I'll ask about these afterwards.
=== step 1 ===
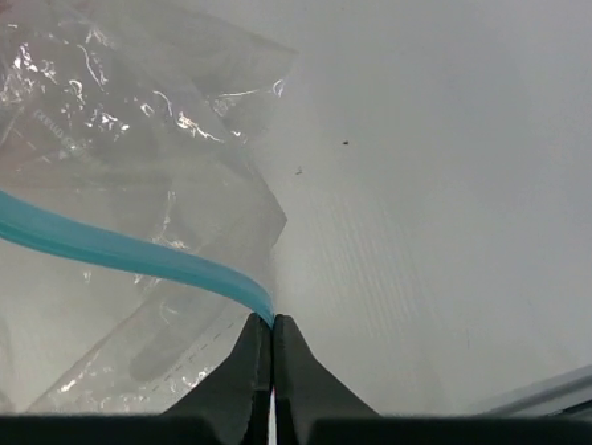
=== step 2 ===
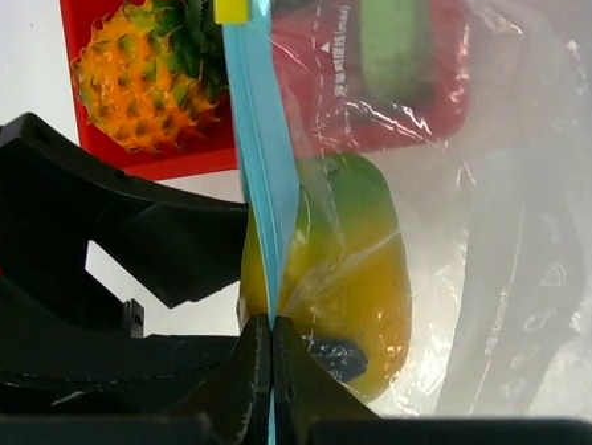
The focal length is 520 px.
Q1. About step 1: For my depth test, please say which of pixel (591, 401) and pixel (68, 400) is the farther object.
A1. Looks like pixel (591, 401).

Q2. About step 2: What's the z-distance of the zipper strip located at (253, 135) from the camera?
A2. I'd estimate 5.4 in.

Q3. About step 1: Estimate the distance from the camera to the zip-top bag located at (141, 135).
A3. 12.6 in or so.

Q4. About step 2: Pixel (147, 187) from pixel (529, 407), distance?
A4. That's roughly 10.4 in.

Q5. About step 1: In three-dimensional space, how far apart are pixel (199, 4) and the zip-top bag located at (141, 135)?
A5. About 3.7 in.

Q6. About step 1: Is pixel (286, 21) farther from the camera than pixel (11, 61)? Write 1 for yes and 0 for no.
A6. 1

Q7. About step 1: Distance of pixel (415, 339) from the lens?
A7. Looks like 13.9 in.

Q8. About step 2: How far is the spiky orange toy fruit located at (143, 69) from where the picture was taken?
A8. The spiky orange toy fruit located at (143, 69) sits about 13.3 in away.

